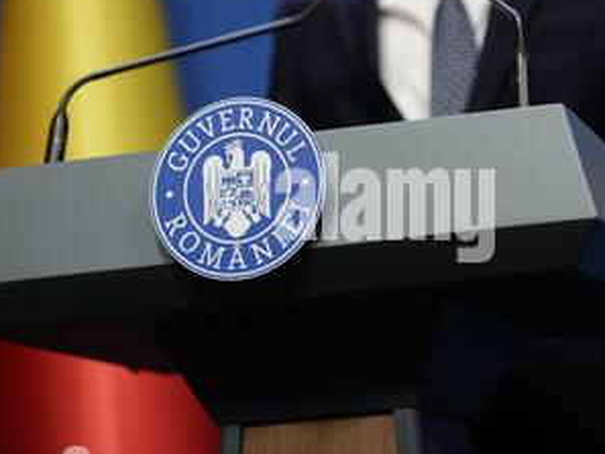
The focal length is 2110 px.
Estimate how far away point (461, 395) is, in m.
2.51
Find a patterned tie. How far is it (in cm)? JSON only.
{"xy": [451, 43], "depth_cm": 323.8}
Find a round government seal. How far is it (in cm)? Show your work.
Location: (237, 188)
Edges: (186, 267), (288, 110)
Apparent size = √((288 - 186)² + (267 - 110)²) = 187 px
Physical size ≈ 21.1 cm
Distance from the camera = focal length × physical size / apparent size = 2110 × 21.1 / 187 = 238.1 cm
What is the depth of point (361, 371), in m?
2.44
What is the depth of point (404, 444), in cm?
238.2
